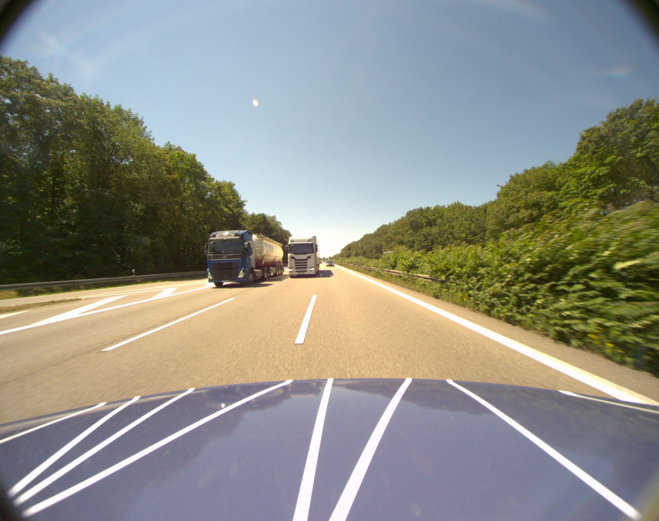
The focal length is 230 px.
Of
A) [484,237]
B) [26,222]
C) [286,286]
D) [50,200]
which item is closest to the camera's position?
[286,286]

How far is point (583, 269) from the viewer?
3999 mm

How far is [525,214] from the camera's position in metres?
35.4

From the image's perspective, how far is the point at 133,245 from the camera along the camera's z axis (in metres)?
23.8

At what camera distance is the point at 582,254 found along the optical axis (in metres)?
4.75

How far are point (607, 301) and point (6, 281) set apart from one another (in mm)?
32464

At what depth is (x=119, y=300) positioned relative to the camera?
1133 cm

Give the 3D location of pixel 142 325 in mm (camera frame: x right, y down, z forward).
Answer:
(-5283, 1750, 6488)

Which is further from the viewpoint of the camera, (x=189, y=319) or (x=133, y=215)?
(x=133, y=215)

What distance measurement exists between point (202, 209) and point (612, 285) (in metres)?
37.0

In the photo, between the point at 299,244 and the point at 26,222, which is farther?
the point at 26,222

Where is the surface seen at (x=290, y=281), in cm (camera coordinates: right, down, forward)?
(-317, 147, 1839)

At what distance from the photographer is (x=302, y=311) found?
296 inches

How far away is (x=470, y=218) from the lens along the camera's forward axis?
197ft

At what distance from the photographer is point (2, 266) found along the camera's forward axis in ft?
60.6

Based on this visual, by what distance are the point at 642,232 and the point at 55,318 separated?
50.0ft

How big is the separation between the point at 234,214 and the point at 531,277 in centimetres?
4402

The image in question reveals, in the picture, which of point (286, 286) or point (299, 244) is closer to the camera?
point (286, 286)

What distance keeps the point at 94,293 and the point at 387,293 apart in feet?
60.6

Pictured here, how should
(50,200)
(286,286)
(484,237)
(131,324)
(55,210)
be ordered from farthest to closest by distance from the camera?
1. (484,237)
2. (55,210)
3. (50,200)
4. (286,286)
5. (131,324)

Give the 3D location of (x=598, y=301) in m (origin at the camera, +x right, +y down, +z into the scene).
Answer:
(4.52, 0.65, 3.90)

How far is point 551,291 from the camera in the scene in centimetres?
461

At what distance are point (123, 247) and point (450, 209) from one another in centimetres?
7828
